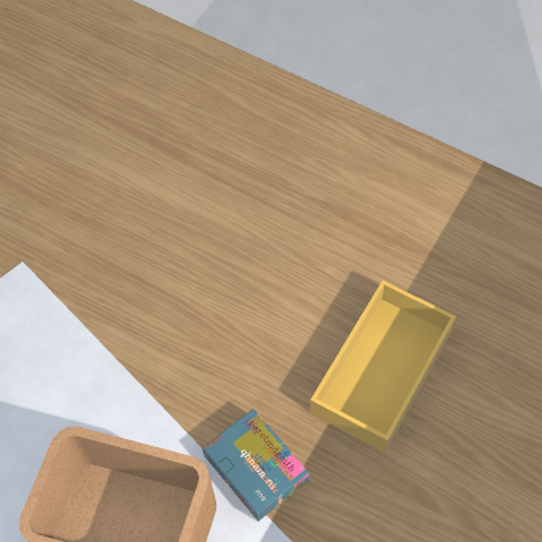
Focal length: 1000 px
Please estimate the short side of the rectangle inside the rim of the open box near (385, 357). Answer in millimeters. 65 millimeters.
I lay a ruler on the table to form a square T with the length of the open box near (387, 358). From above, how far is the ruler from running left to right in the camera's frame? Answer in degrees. 33 degrees.
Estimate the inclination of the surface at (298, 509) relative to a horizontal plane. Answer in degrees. 0 degrees.
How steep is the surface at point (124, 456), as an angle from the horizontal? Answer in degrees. 90 degrees.
